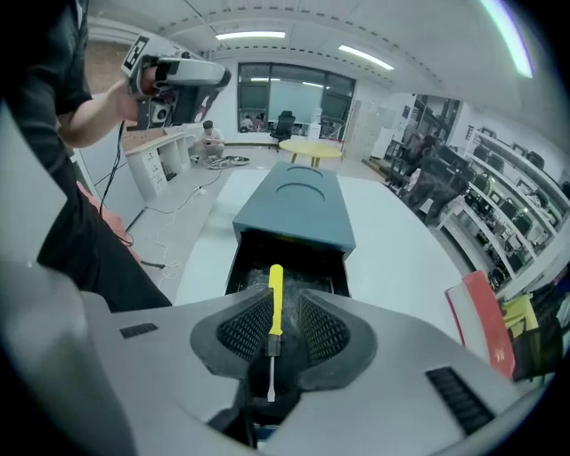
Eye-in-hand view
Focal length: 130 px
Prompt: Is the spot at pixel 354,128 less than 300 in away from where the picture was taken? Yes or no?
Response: yes

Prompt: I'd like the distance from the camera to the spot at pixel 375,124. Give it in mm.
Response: approximately 3178 mm

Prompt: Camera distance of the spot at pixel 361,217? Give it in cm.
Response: approximately 32 cm

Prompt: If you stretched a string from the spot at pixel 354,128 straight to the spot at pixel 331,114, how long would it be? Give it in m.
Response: approximately 0.93 m

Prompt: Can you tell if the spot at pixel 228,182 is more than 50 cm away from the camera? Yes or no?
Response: no

